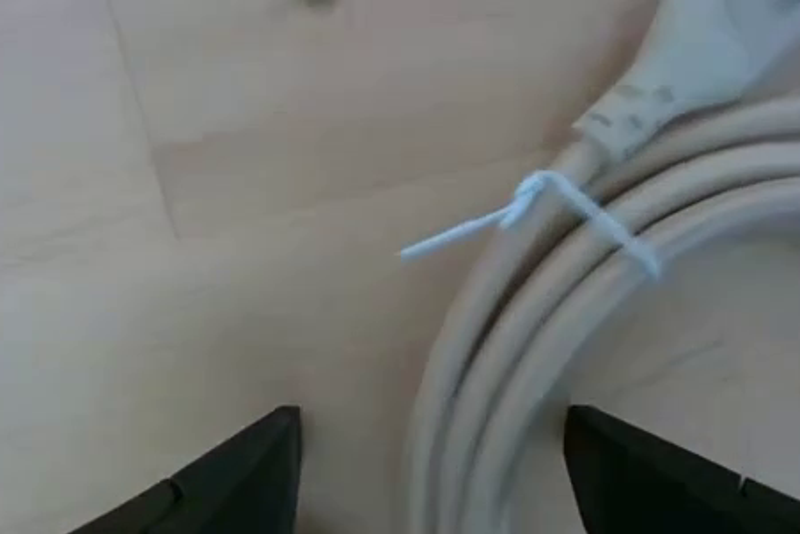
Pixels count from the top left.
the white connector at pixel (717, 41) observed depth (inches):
4
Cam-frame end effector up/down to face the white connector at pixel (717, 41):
up
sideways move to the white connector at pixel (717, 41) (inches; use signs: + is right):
+2
